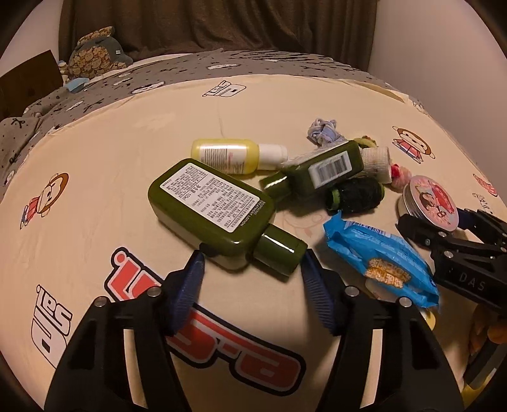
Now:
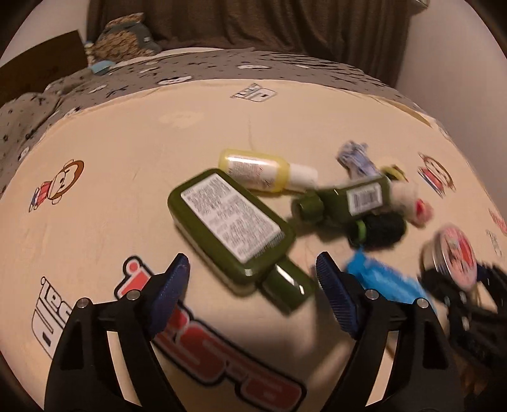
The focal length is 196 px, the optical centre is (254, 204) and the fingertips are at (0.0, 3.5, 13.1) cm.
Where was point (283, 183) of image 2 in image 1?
[254, 163]
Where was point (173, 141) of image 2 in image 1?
[150, 142]
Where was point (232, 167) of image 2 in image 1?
[203, 155]
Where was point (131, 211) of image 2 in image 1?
[115, 208]
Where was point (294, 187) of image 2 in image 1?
[264, 166]
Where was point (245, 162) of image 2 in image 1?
[215, 148]
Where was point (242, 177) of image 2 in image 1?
[214, 163]
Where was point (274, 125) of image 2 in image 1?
[244, 116]
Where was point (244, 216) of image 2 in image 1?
[224, 194]
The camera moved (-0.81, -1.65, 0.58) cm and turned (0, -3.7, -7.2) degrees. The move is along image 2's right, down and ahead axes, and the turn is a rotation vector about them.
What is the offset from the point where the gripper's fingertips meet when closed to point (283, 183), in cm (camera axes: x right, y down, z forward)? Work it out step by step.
Match in image 1: (254, 163)
Lens distortion: small
Without the rotation = (254, 163) rotated by (0, 3.7, 7.2) degrees = (272, 164)
Shift in y = 164 - 183 = -19 px
Pixels from centre = 164 - 204 = -40 px
Depth = (focal length * move down - pixels from centre * move ahead) / shift = (196 * (-1.65) - (-40) * 0.58) / (-19) = (-323.4 - (-23.2)) / (-19) = -300.2 / (-19) = 15.8 cm
Right of the camera = (x - centre x) * depth / focal length = (283 - 254) * 15.8 / 196 = 2.3 cm
Down from the camera = (y - centre y) * depth / focal length = (183 - 204) * 15.8 / 196 = -1.7 cm
From the fingertips = (right, down, depth) - fingertips = (2.3, -1.7, 15.8) - (0.0, 3.5, 13.1) = (2.3, -5.2, 2.7) cm
Between the fingers? no
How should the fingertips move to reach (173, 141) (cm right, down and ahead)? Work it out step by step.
Match in image 1: (150, 142)
Lens distortion: too large to triangulate
Estimated depth: about 20.9 cm
Right of the camera: about -9.6 cm
Down from the camera: about -7.4 cm
From the fingertips = (right, down, depth) - fingertips = (-9.6, -7.4, 20.9) - (0.0, 3.5, 13.1) = (-9.6, -10.9, 7.8) cm
Between the fingers? no
